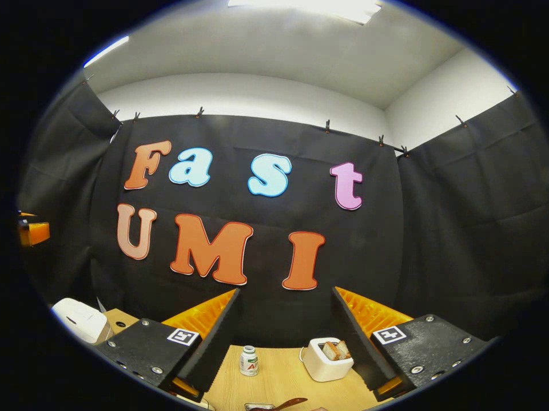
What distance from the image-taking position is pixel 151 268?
0.709m

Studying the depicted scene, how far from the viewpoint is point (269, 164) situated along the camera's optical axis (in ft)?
2.903

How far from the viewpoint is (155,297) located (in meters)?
0.673

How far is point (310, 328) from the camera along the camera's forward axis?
2.245ft

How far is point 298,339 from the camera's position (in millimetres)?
664

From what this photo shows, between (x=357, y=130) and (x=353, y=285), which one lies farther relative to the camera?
(x=357, y=130)

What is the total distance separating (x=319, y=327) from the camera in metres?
0.687

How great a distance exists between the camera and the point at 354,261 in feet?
2.560

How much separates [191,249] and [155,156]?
2.117ft

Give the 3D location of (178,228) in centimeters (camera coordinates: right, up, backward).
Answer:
(-45.4, -11.7, -76.8)

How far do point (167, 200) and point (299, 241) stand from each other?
0.679m

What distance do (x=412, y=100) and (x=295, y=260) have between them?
2.423 meters

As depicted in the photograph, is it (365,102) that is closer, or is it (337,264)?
(337,264)

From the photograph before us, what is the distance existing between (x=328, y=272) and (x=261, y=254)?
1.062 ft

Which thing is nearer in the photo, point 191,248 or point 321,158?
point 191,248

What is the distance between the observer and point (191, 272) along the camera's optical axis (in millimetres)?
716

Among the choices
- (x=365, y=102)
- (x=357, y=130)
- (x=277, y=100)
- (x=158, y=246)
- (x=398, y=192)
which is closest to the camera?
(x=158, y=246)

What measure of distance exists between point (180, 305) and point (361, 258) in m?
0.925

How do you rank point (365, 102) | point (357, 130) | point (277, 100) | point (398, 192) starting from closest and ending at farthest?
point (398, 192), point (277, 100), point (357, 130), point (365, 102)

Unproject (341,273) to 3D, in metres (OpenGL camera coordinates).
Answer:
(0.310, -0.365, -0.763)

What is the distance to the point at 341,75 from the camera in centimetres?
156.9

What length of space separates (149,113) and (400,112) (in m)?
2.815

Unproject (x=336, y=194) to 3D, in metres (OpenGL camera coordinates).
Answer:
(0.306, 0.060, -0.866)
